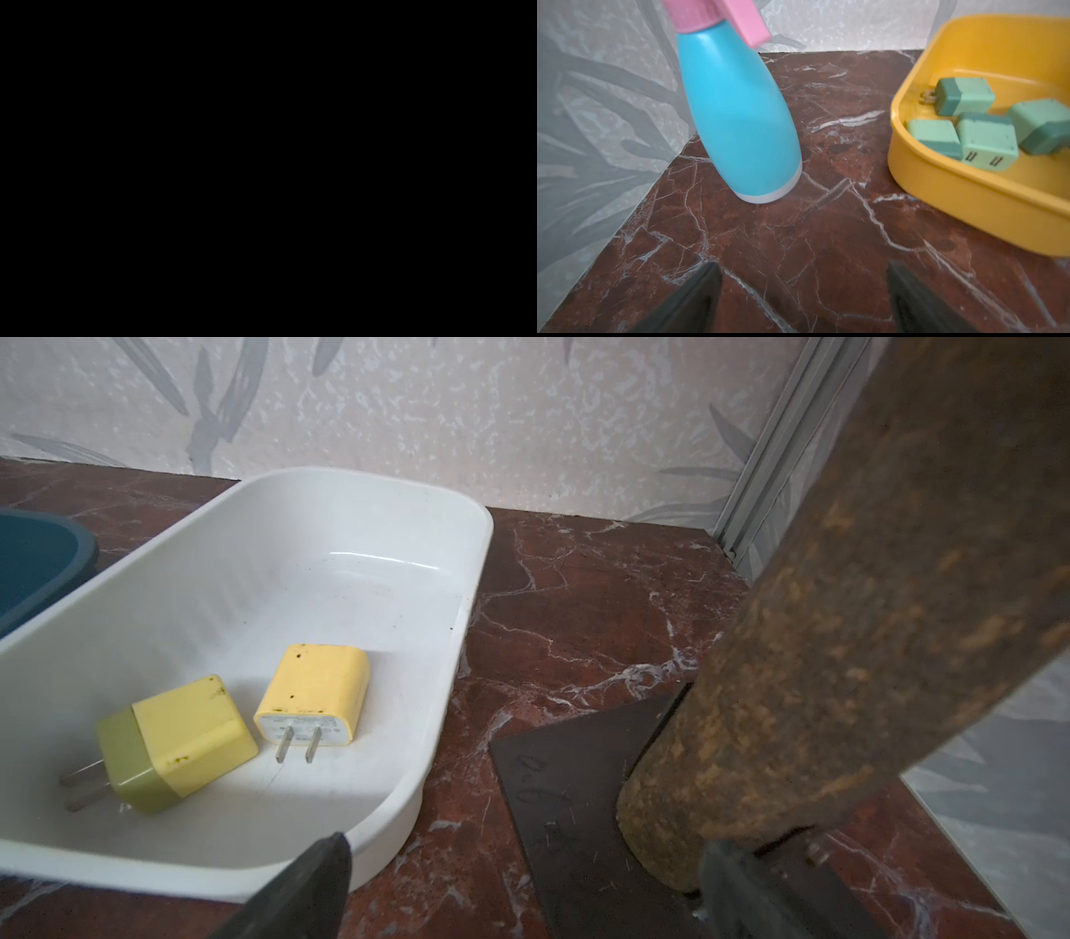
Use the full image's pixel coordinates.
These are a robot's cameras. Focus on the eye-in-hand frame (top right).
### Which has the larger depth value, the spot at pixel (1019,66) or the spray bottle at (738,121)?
the spot at pixel (1019,66)

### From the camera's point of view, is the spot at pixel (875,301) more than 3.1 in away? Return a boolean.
true

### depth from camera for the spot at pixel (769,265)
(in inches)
6.1 in

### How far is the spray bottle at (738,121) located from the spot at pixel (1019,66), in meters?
0.340 m

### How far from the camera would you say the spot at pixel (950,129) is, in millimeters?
176 mm

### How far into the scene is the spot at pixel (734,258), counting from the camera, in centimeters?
16.1 cm

